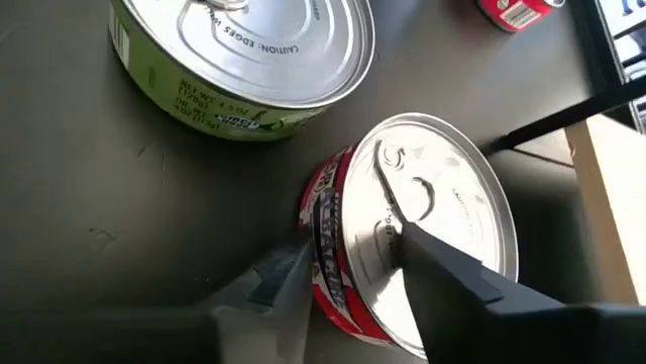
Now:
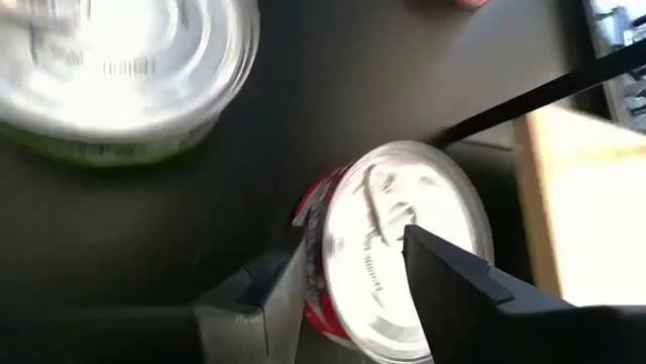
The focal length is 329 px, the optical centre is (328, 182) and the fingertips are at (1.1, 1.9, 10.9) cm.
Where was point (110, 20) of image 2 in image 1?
out of view
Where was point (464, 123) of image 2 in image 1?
[515, 133]
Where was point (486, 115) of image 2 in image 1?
[535, 126]
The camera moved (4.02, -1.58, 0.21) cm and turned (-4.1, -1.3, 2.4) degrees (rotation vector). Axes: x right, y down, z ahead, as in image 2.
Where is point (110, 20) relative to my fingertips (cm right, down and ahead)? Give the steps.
In image 1: out of view, so can't triangulate
Estimated depth ≈ 9.0 cm
Right of the camera = (x - centre x) * depth / focal length = (110 - 328) * 9.0 / 329 = -6.0 cm
Down from the camera = (y - centre y) * depth / focal length = (20 - 182) * 9.0 / 329 = -4.4 cm
Offset = (right, down, depth) - fingertips = (-6.0, -4.4, 9.0) - (1.1, 1.9, 10.9) = (-7.1, -6.3, -1.9) cm
Between the fingers? no
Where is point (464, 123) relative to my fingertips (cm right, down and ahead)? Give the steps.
In image 1: (515, 133)
Lens distortion: small
With the camera's turn undone = (515, 133) rotated by (4.1, 1.3, -2.4) degrees = (525, 100)
Shift in x = 525 - 464 = 61 px
Pixels from centre = 525 - 328 = 197 px
Depth = (focal length * move right - pixels from centre * move ahead) / shift = (329 * 4.02 - 197 * 0.21) / 61 = (1322.58 - 41.37) / 61 = 1281.21 / 61 = 21.0 cm
Right of the camera = (x - centre x) * depth / focal length = (464 - 328) * 21.0 / 329 = 8.7 cm
Down from the camera = (y - centre y) * depth / focal length = (123 - 182) * 21.0 / 329 = -3.8 cm
Offset = (right, down, depth) - fingertips = (8.7, -3.8, 21.0) - (1.1, 1.9, 10.9) = (7.6, -5.7, 10.1) cm
Between the fingers? no
